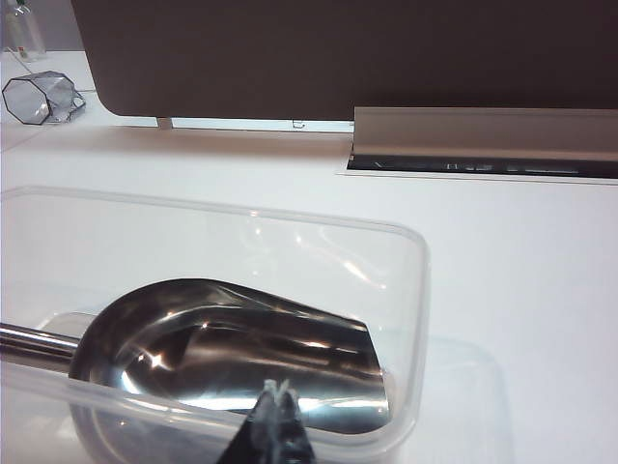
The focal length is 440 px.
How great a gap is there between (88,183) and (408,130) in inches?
16.68

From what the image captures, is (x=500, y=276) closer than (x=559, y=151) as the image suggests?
Yes

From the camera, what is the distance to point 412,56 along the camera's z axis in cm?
57.9

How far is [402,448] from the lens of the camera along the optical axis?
0.793 feet

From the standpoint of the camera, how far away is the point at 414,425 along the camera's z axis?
0.25 meters

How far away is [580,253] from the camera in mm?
395

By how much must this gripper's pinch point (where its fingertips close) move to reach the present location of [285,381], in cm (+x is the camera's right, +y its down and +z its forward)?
(-0.7, 4.7, 15.0)

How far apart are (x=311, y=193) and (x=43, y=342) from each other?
32.4 centimetres

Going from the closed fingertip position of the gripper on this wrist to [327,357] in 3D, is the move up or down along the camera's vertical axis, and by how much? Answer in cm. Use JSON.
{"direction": "down", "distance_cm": 3.6}

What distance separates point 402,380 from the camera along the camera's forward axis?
0.28 meters

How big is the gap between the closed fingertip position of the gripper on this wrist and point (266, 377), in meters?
0.16

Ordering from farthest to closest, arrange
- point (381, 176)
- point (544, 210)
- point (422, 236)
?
1. point (381, 176)
2. point (544, 210)
3. point (422, 236)

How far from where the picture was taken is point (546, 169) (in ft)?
1.80

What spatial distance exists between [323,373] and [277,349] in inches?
1.18

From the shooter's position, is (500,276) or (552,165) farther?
(552,165)

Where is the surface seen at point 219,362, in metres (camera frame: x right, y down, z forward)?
(-0.053, 0.074, 0.248)

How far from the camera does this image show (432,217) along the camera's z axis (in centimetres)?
45.7

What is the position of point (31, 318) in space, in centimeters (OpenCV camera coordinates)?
(-21.6, 6.7, 33.6)

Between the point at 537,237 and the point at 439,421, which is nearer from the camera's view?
the point at 439,421

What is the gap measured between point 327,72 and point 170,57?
0.752 feet

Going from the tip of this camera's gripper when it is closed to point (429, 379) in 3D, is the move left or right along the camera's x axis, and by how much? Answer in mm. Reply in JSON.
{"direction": "right", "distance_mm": 82}

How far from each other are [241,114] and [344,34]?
0.628ft

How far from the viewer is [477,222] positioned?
0.44 meters

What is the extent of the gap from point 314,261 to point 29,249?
20.1 centimetres

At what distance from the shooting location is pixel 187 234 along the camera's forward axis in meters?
0.29

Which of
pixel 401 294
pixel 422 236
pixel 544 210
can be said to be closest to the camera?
pixel 401 294

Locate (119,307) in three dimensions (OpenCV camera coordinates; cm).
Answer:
(-10.7, 4.2, 24.2)
